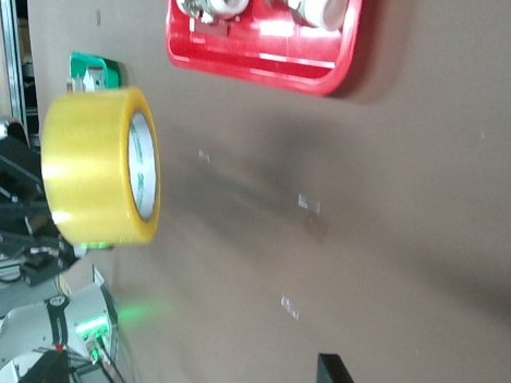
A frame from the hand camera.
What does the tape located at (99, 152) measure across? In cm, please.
7.9 cm

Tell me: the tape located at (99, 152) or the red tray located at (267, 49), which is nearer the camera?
The tape

